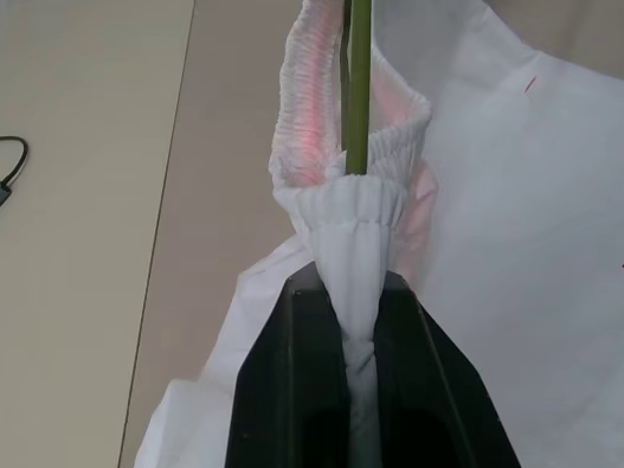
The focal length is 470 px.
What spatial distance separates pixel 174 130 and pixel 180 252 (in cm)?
13.8

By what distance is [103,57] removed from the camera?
54.2 centimetres

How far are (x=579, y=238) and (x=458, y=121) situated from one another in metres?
0.101

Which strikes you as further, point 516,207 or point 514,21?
point 514,21

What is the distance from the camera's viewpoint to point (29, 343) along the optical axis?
342 mm

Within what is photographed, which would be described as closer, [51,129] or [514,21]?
[514,21]

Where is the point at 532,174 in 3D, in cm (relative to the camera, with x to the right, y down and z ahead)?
(12.2, -3.3, 26.5)

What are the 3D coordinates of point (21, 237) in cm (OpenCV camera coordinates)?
(-26.8, 0.3, 41.9)

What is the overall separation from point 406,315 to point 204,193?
305 mm

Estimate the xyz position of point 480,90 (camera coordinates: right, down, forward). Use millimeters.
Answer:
(105, -90, 299)

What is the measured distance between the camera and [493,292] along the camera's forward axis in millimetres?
242

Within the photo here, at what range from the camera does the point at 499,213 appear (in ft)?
0.854

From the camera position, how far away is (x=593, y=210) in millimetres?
245

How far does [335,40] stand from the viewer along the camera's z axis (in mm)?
135

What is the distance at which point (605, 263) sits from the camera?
23.0 cm

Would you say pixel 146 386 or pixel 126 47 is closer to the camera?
pixel 146 386

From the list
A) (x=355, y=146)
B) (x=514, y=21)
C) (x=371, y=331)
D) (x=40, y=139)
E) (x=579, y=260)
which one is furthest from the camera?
(x=40, y=139)

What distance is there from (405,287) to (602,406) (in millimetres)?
178

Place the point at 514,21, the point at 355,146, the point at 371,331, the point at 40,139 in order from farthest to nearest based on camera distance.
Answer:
the point at 40,139, the point at 514,21, the point at 355,146, the point at 371,331

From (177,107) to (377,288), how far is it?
40.6 centimetres

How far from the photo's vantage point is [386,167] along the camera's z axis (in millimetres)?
94

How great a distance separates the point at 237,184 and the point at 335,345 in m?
0.293

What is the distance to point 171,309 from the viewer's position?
30.5 cm
